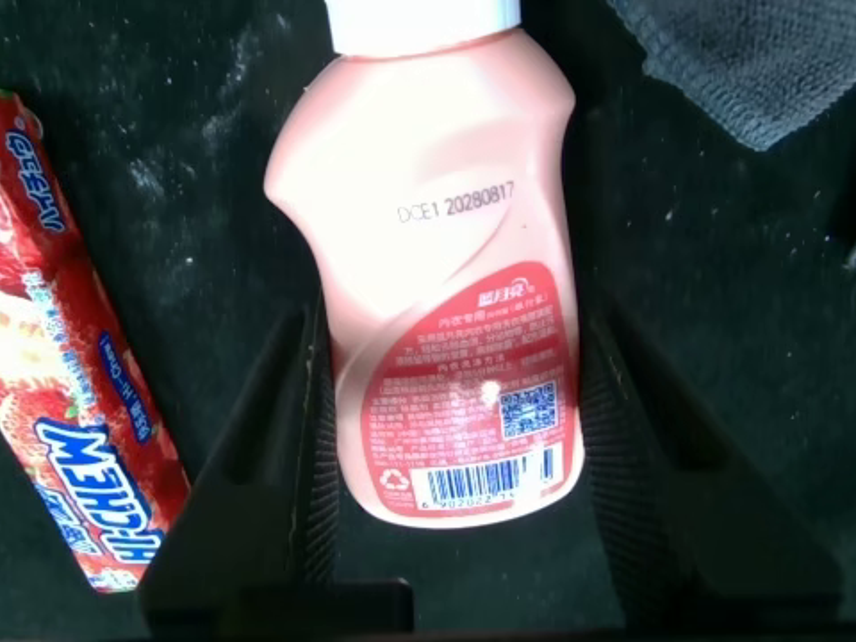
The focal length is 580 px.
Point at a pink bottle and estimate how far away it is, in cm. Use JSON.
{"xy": [414, 181], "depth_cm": 8.5}
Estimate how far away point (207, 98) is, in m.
0.105
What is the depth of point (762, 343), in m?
0.137
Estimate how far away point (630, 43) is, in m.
0.103
